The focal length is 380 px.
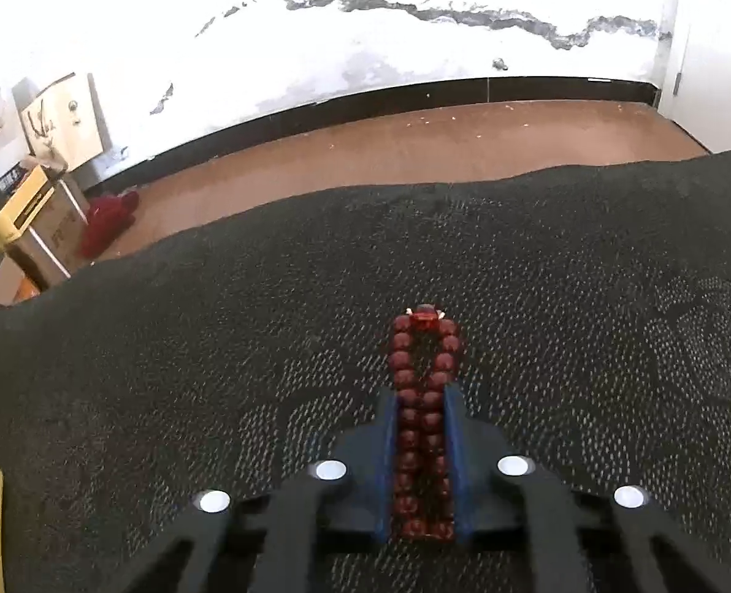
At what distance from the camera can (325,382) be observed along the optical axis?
0.442 feet

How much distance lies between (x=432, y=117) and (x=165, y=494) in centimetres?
130.7

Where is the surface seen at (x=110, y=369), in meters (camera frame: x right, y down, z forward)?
(-0.133, 0.036, 0.159)

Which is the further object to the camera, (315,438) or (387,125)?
(387,125)

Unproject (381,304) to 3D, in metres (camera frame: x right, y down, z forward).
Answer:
(0.006, 0.003, 0.153)

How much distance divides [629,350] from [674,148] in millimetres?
1396

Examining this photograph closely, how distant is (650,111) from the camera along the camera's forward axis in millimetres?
1111

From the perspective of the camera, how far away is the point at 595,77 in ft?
3.60

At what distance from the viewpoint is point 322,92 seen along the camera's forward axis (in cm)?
116.0

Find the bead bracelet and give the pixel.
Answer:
(424, 427)

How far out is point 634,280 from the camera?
0.444 feet

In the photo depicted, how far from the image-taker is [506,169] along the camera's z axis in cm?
94.4

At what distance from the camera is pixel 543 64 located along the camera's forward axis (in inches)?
42.72

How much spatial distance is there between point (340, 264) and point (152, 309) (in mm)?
106

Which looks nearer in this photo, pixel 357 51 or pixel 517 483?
pixel 517 483

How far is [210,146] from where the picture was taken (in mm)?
1246

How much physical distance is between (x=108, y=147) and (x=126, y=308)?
57.41 inches

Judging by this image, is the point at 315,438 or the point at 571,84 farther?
the point at 571,84
